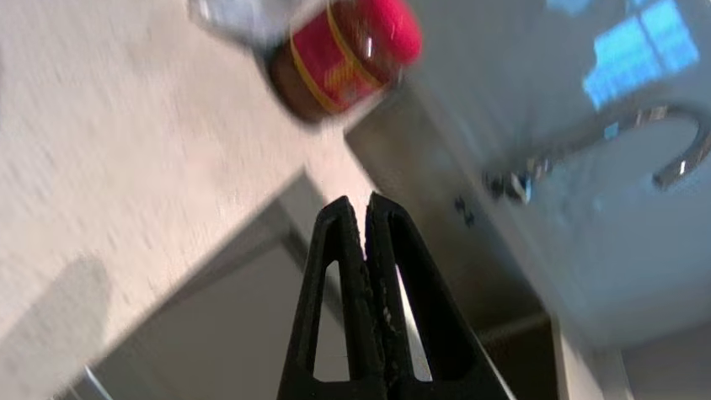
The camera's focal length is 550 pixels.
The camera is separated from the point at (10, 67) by 28.0 cm.
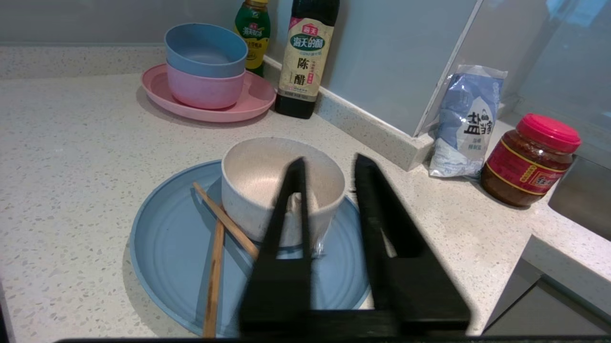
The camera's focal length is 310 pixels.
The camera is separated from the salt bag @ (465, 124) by 42.6 cm.
